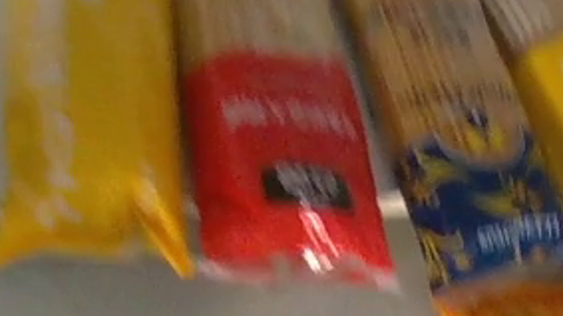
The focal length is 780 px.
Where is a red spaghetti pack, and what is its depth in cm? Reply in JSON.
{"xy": [285, 183], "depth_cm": 30.8}
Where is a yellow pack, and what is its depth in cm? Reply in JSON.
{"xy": [90, 74], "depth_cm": 30.1}
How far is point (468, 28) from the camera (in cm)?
40.5
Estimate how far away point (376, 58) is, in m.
0.388
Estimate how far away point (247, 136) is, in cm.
31.9
